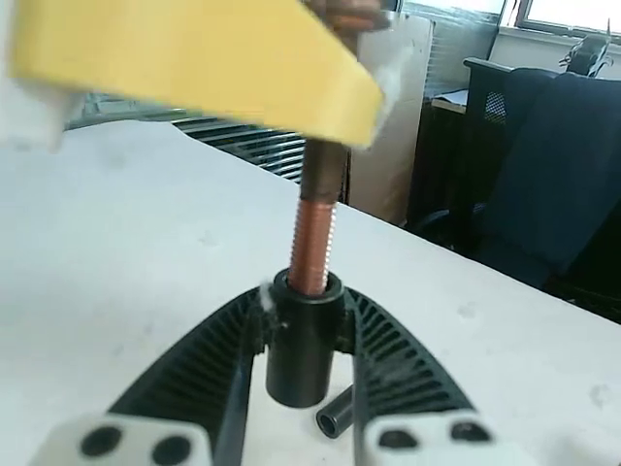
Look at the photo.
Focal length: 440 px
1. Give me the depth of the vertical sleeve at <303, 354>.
113 millimetres
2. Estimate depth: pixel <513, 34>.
1832 millimetres
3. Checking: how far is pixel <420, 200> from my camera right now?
1626 millimetres
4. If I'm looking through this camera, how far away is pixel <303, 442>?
249 millimetres
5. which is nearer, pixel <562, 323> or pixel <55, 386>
pixel <55, 386>
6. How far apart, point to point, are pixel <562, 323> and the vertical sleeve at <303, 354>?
365 millimetres
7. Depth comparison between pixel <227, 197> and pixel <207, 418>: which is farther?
pixel <227, 197>
